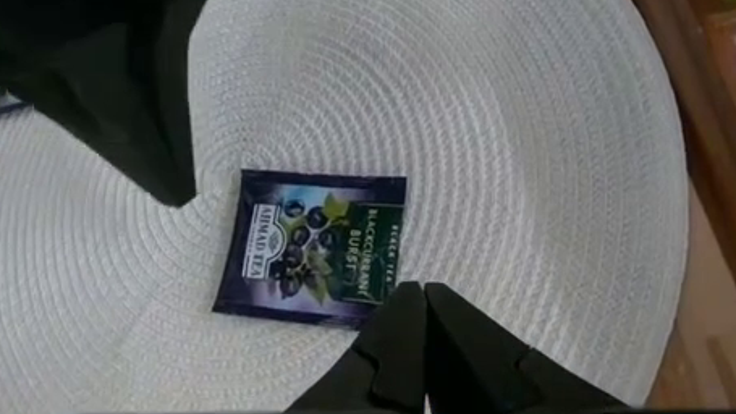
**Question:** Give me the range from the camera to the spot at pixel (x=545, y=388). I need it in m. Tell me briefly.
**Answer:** Measured from the camera, the spot at pixel (x=545, y=388) is 0.06 m away.

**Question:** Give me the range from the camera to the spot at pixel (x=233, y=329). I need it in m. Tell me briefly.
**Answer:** Measured from the camera, the spot at pixel (x=233, y=329) is 0.22 m away.

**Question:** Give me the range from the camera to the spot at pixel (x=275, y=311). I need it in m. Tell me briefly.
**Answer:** Measured from the camera, the spot at pixel (x=275, y=311) is 0.22 m away.

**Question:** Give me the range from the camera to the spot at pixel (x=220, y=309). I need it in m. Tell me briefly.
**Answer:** Measured from the camera, the spot at pixel (x=220, y=309) is 0.22 m away.

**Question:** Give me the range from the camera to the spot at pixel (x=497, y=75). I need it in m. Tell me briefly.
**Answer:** Measured from the camera, the spot at pixel (x=497, y=75) is 0.23 m away.

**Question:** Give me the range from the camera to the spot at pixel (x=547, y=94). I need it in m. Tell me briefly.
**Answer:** Measured from the camera, the spot at pixel (x=547, y=94) is 0.22 m away.

